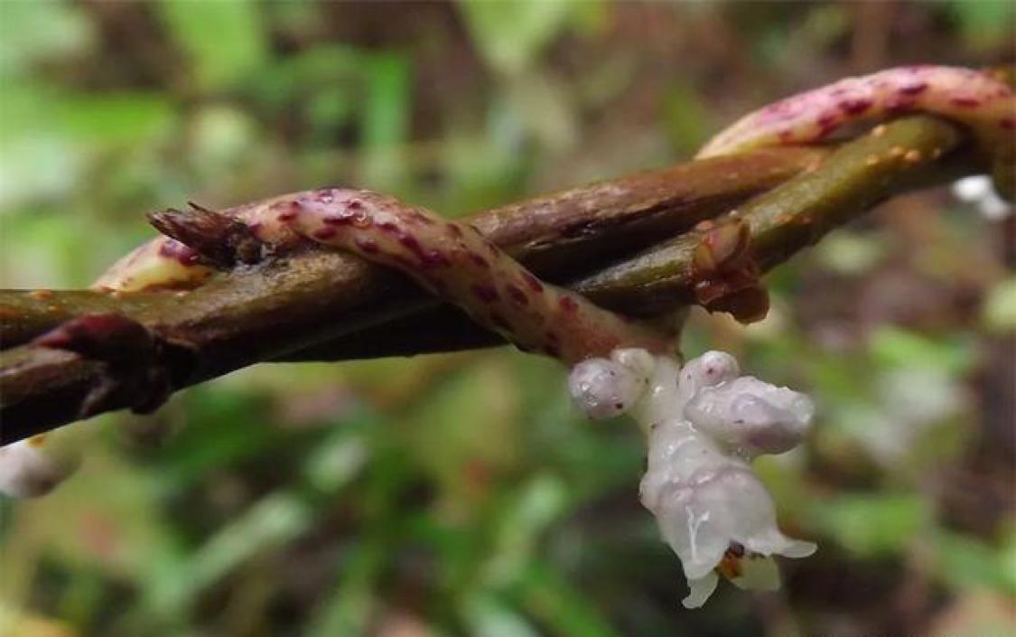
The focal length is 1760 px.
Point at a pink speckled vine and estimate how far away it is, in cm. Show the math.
Pixel: (422, 261)
Edges: (133, 253), (669, 342)
Size in pixels = √((669 - 133)² + (342 - 253)²) = 543 px
Actual size ≈ 1.5 cm
Distance from the camera = focal length × actual size / size in pixels = 1760 × 1.5 / 543 = 4.9 cm
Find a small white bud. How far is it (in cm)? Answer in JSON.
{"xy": [752, 416], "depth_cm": 4.7}
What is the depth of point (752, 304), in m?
0.05
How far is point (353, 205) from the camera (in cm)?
4.7
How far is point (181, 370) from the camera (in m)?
0.04
